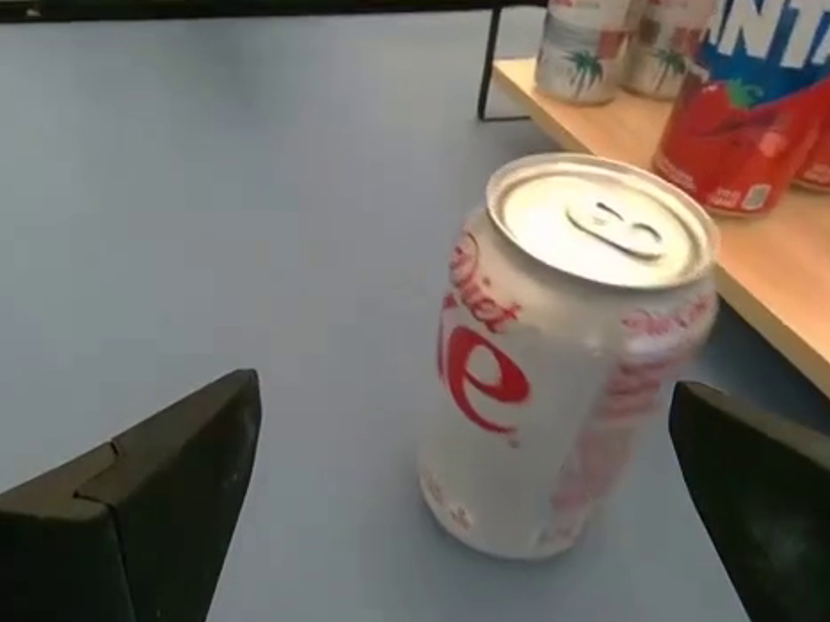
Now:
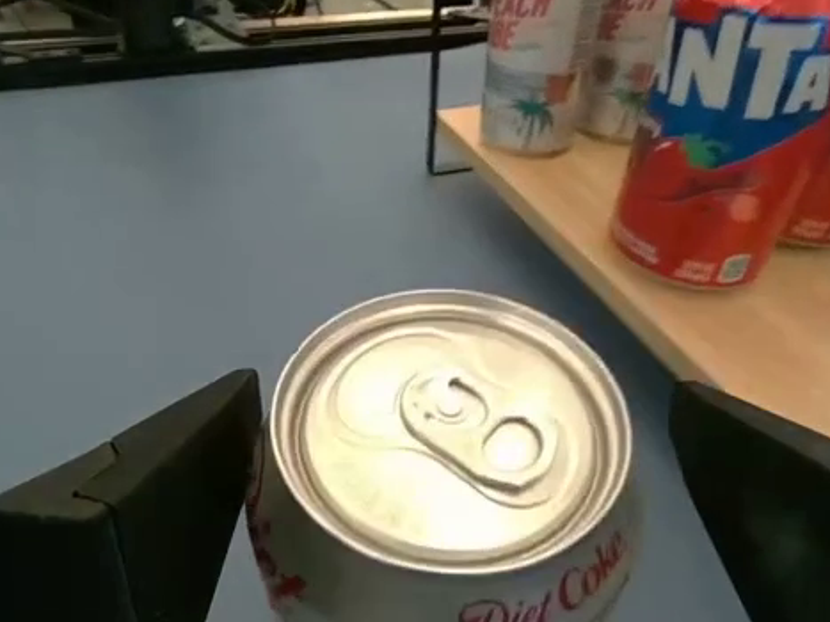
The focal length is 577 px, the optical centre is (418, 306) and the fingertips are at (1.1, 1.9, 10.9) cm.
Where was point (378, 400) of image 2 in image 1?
[552, 209]
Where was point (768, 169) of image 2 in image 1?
[794, 112]
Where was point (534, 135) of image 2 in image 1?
[584, 86]
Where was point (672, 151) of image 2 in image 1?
[717, 93]
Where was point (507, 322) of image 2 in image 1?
[626, 180]
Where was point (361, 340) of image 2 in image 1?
[534, 178]
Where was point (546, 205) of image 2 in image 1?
[594, 143]
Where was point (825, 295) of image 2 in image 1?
out of view
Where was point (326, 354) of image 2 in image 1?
[513, 185]
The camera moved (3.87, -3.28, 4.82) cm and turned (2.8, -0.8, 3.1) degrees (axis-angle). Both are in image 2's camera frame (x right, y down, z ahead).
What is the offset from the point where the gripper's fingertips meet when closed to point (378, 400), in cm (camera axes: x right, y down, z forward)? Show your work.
In image 1: (552, 209)
Lens distortion: small
With the camera's turn undone = (552, 209) rotated by (-2.8, 0.8, -3.1) degrees = (555, 230)
Shift in x = 555 − 378 = 177 px
Pixels from centre = 555 − 418 = 137 px
Depth = (focal length × move right − pixels from centre × move ahead) ÷ shift = (577 × 3.87 − 137 × 4.82) ÷ 177 = (2232.99 − 660.34) ÷ 177 = 1572.65 ÷ 177 = 8.9 cm
Right of the camera = (x − centre x) × depth ÷ focal length = (378 − 418) × 8.9 ÷ 577 = -0.6 cm
Down from the camera = (y − centre y) × depth ÷ focal length = (400 − 306) × 8.9 ÷ 577 = 1.4 cm
From the fingertips = (right, down, depth) − fingertips = (-0.6, 1.4, 8.9) − (1.1, 1.9, 10.9) = (-1.7, -0.5, -2.0) cm
Between the fingers? maybe
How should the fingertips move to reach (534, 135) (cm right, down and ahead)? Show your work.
In image 1: (584, 86)
Lens distortion: small
With the camera's turn undone = (584, 86) rotated by (-2.8, 0.8, -3.1) degrees = (579, 108)
Shift in x = 579 − 534 = 45 px
Pixels from centre = 579 − 418 = 161 px
Depth = (focal length × move right − pixels from centre × move ahead) ÷ shift = (577 × 3.87 − 161 × 4.82) ÷ 45 = (2232.99 − 776.02) ÷ 45 = 1456.97 ÷ 45 = 32.4 cm
Right of the camera = (x − centre x) × depth ÷ focal length = (534 − 418) × 32.4 ÷ 577 = 6.5 cm
Down from the camera = (y − centre y) × depth ÷ focal length = (135 − 306) × 32.4 ÷ 577 = -9.6 cm
From the fingertips = (right, down, depth) − fingertips = (6.5, -9.6, 32.4) − (1.1, 1.9, 10.9) = (5.4, -11.5, 21.5) cm
Between the fingers? no
